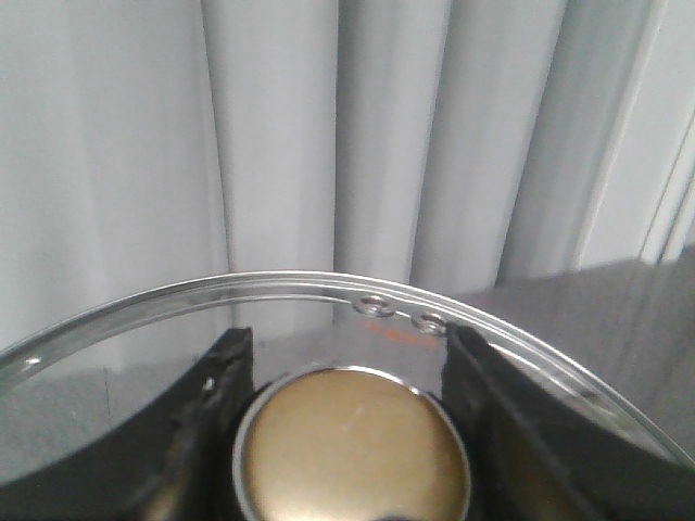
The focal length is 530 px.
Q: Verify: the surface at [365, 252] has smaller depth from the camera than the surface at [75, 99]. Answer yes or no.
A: no
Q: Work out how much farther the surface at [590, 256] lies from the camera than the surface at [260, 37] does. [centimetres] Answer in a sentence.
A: From the camera, the surface at [590, 256] is more distant than the surface at [260, 37] by 30.1 cm.
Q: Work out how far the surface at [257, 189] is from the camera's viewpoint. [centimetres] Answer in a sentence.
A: The surface at [257, 189] appears at a camera distance of 45.1 cm.
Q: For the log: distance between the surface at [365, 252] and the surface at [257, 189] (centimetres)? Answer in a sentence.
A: A string stretched from the surface at [365, 252] to the surface at [257, 189] would measure 15.0 cm.
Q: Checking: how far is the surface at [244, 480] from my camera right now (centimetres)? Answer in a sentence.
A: From the viewpoint of this photo, the surface at [244, 480] is 7.6 cm away.
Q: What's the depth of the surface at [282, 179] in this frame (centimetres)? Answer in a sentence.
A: The distance from the camera to the surface at [282, 179] is 45.4 cm.
